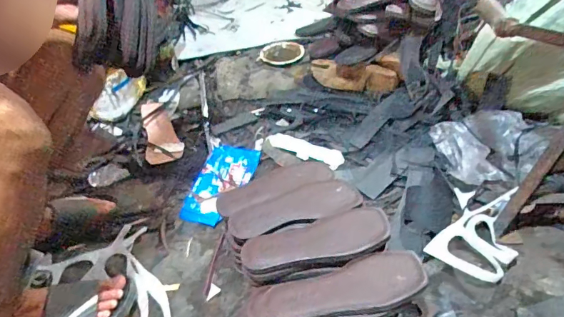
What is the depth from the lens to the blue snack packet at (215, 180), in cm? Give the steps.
Edge pixels: (242, 147), (200, 223)
Actual size across the view ≈ 19.8 cm
Size in the image = √((242 − 200)² + (223 − 147)²) = 87 px
Focal length ≈ 410 px
Depth = focal length × actual size ÷ size in the image = 410 × 19.8 ÷ 87 = 93.3 cm
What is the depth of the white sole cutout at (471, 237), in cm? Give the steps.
Edge pixels: (474, 191), (474, 277)
Actual size across the view ≈ 15.9 cm
Size in the image = 277 − 191 = 86 px
Depth = focal length × actual size ÷ size in the image = 410 × 15.9 ÷ 86 = 75.8 cm
